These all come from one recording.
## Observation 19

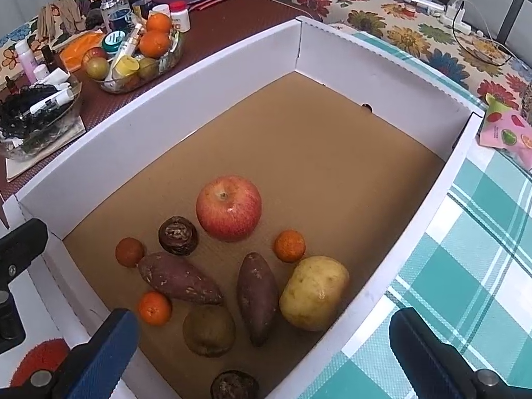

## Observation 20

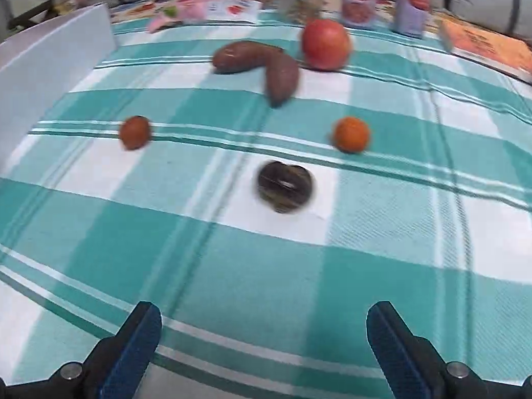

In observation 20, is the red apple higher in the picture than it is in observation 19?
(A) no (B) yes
B
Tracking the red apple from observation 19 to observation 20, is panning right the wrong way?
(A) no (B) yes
A
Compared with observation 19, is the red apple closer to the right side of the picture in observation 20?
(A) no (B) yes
B
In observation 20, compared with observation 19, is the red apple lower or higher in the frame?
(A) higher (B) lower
A
